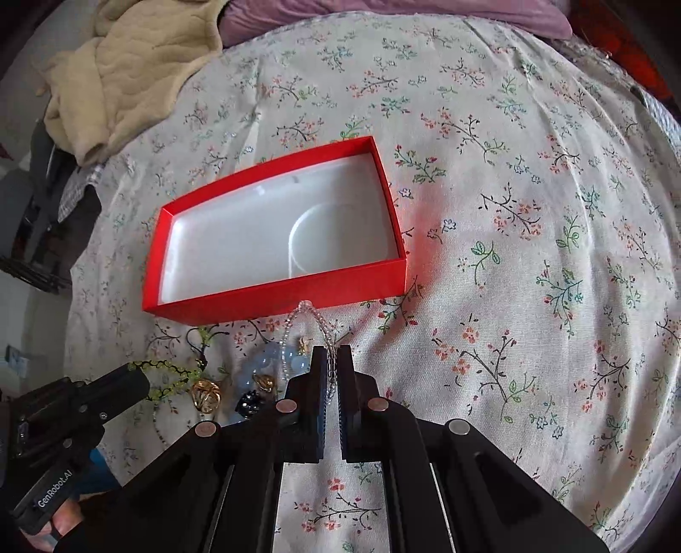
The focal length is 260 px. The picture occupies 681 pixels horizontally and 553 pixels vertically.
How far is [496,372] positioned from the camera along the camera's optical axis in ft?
0.45

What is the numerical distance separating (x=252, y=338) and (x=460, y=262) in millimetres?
159

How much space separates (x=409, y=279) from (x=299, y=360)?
95 millimetres

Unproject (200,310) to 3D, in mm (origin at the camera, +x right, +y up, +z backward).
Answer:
(-93, -16, -167)

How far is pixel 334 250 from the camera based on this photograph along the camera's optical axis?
157mm

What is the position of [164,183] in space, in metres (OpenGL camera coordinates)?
(-0.233, 0.144, -0.286)

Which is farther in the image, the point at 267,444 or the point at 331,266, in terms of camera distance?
the point at 331,266

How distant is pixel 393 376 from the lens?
0.16 m

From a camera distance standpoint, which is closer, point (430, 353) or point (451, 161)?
point (430, 353)

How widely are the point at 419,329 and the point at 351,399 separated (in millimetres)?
89

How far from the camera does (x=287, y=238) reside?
168 millimetres

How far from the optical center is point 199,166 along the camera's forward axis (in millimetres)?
269

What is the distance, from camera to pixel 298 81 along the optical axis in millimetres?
258

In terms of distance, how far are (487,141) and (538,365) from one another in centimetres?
19.4

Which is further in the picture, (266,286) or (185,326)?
(185,326)

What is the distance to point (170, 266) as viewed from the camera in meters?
0.18

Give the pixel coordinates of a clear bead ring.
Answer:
(317,326)

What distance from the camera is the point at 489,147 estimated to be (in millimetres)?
181
